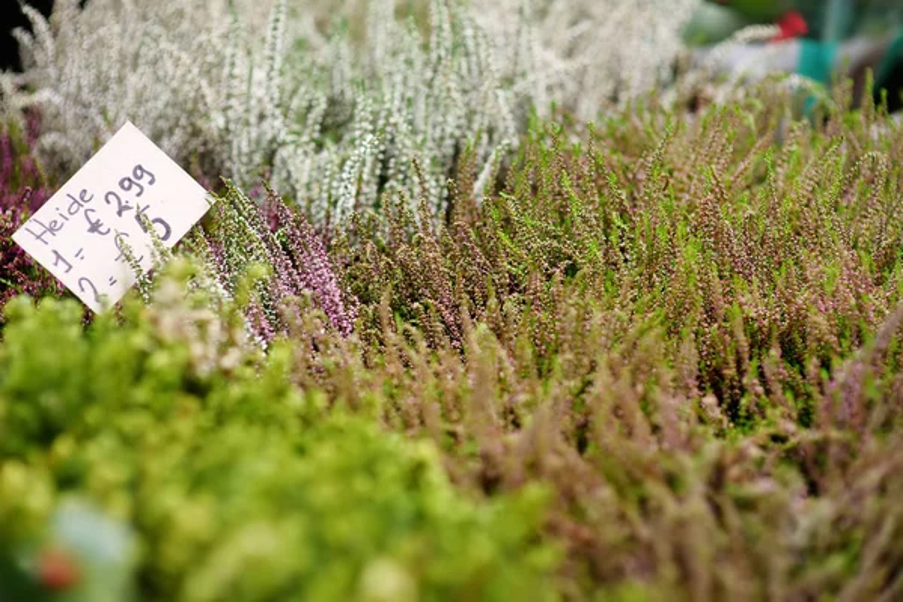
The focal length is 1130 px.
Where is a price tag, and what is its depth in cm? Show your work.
Position in the image: (113, 217)
Edge pixels: (50, 271), (176, 164)
Apparent size = √((176 - 50)² + (271 - 164)²) = 165 px
Physical size ≈ 10.0 cm
Distance from the camera = focal length · physical size / apparent size = 1130 · 10.0 / 165 = 68.5 cm
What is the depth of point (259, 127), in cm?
82.8
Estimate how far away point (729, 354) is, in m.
0.63
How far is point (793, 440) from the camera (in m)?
0.57
